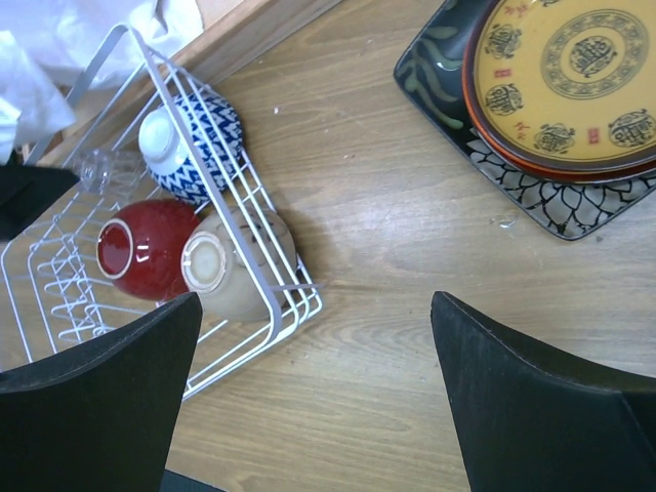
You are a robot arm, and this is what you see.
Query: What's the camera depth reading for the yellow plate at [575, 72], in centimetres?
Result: ~24.9 centimeters.
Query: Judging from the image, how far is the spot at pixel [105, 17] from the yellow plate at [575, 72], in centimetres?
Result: ~42.3 centimeters.
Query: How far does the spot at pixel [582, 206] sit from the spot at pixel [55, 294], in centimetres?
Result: ~67.4 centimeters.
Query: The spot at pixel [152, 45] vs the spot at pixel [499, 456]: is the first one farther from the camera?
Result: Yes.
